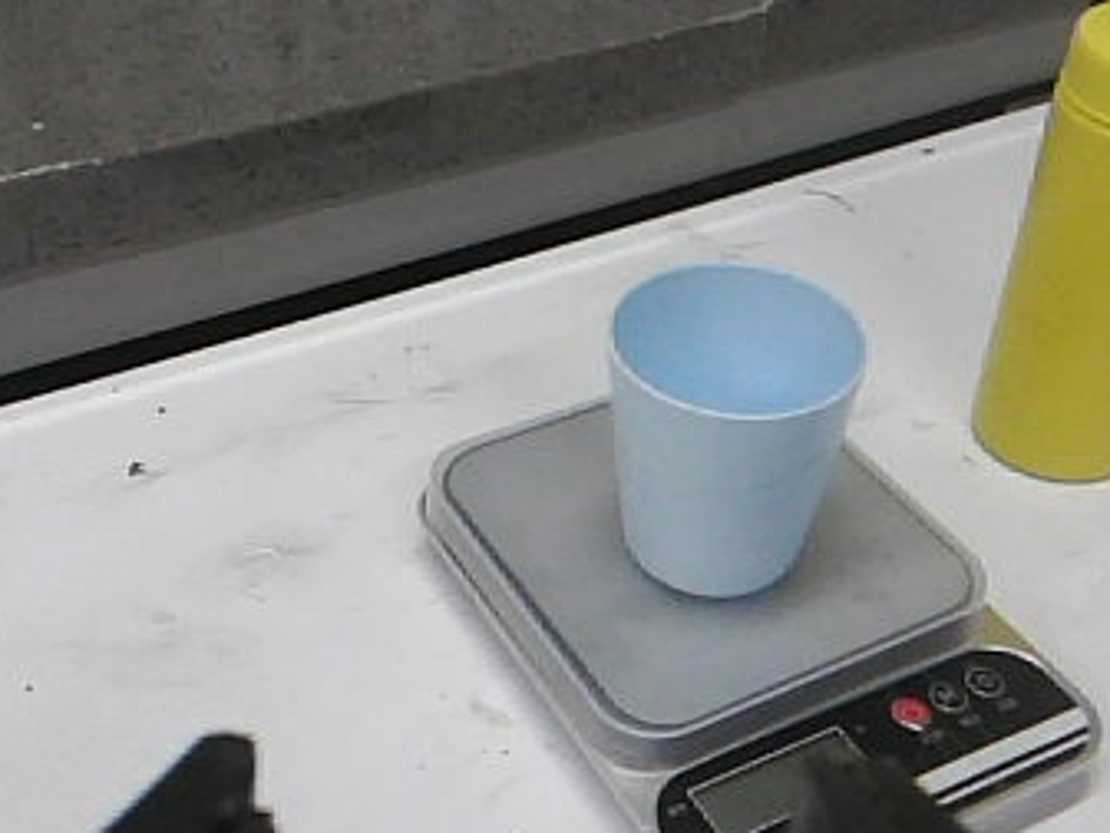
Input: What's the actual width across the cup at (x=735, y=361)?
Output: 6.5 centimeters or so.
